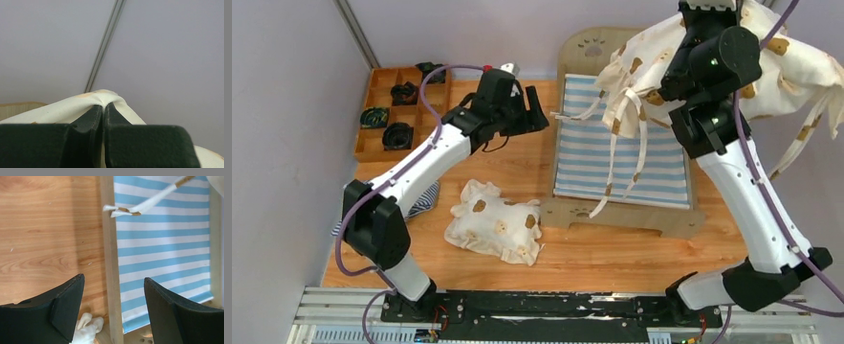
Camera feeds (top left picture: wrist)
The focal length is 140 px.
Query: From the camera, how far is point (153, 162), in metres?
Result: It's 0.028 m away.
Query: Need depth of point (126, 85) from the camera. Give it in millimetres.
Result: The camera is 564 mm from point (126, 85).
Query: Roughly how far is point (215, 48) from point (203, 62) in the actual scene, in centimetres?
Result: Around 4.0 cm, point to point.
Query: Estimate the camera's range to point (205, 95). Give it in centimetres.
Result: I'd estimate 35.1 cm.
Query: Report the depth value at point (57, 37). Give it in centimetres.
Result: Around 50.7 cm.
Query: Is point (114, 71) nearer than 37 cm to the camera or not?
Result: No.
